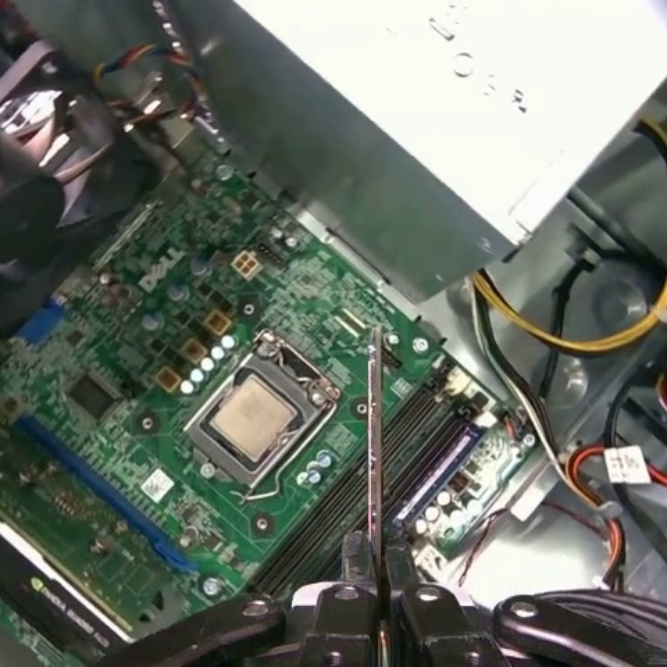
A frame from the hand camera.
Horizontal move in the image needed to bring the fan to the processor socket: right.
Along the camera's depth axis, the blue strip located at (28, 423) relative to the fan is farther.
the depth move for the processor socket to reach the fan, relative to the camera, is closer
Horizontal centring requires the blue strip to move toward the right.
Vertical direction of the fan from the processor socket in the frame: up
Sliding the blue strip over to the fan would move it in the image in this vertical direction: up.
